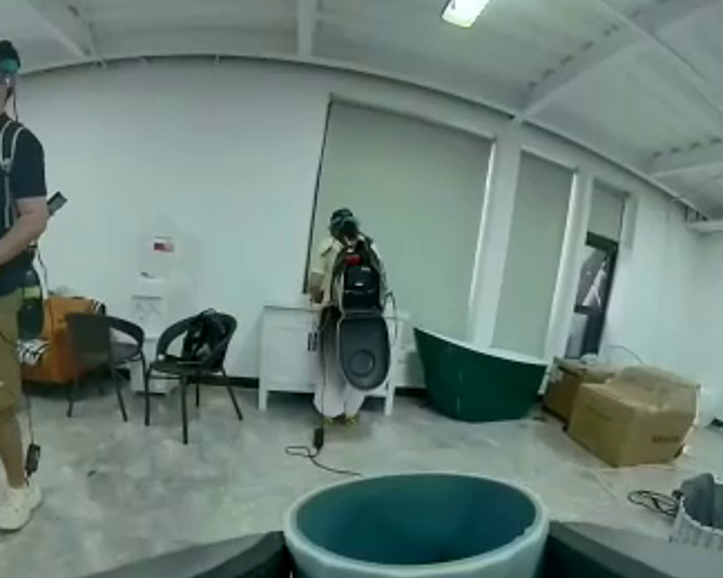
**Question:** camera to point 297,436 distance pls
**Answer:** 191 centimetres

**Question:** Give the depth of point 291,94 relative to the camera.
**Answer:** 279 centimetres

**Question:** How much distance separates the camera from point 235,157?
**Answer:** 272 centimetres

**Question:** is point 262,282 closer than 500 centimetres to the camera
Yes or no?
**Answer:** yes

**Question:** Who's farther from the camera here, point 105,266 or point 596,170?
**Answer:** point 596,170

